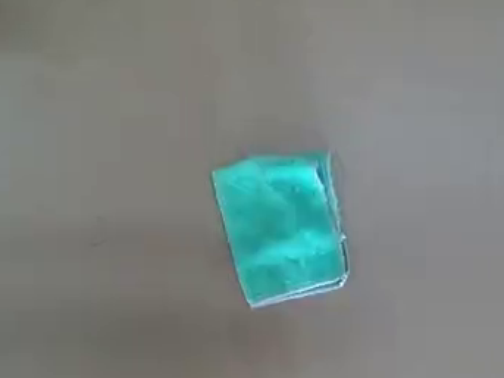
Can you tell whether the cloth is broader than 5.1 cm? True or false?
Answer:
true
